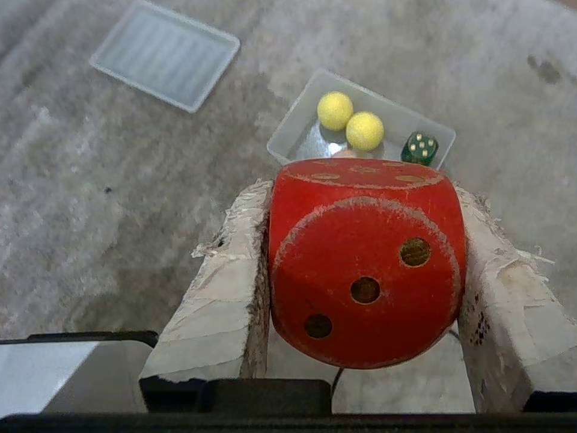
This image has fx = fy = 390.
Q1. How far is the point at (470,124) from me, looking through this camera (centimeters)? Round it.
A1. 69 centimeters

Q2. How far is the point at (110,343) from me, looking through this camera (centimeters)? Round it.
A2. 42 centimeters

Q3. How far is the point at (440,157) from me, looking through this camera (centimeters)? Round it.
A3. 62 centimeters

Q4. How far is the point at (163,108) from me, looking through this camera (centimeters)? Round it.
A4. 79 centimeters

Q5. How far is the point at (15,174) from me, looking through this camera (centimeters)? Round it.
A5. 81 centimeters

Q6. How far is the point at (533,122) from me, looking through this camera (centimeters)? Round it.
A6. 67 centimeters

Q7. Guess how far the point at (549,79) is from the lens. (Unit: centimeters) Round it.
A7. 69 centimeters

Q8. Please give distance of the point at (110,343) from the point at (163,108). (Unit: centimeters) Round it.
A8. 51 centimeters

